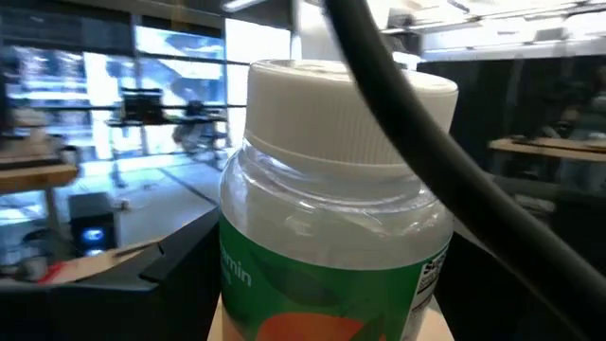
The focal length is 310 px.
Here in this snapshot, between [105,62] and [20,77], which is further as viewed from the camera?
[105,62]

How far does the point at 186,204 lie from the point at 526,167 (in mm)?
3122

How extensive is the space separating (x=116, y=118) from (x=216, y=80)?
5.096ft

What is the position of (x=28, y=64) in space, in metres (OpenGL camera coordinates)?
(-3.102, 1.166, -3.459)

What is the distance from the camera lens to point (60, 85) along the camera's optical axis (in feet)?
11.974

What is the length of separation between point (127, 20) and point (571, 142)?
497.7 cm

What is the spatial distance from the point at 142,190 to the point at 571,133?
420.0 centimetres

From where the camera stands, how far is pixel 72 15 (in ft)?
11.956

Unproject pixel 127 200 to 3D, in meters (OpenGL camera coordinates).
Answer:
(-1.785, -0.339, -3.133)

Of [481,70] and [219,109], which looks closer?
[481,70]

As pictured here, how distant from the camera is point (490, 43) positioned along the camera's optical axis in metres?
4.180

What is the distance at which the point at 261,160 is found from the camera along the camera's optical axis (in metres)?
0.067

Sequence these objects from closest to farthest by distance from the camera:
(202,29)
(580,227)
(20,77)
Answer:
1. (580,227)
2. (20,77)
3. (202,29)

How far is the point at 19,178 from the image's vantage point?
3.836 ft

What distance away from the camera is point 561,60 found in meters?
3.354

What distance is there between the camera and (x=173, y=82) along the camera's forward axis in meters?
4.455

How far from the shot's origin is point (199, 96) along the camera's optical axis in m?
4.681
